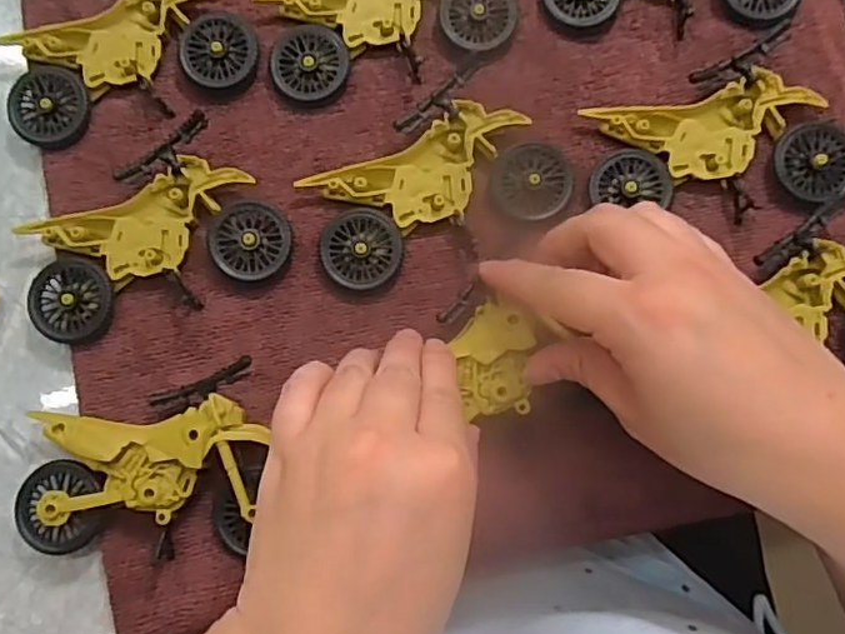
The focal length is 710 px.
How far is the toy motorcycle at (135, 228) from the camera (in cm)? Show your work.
Endpoints: (31, 320), (252, 175)
True span ~ 11.9 cm
Span in pixels = sqrt((252 - 31)**2 + (320 - 175)**2) = 264 px
Distance = focal length * true span / span in pixels = 710 * 11.9 / 264 = 32.0 cm
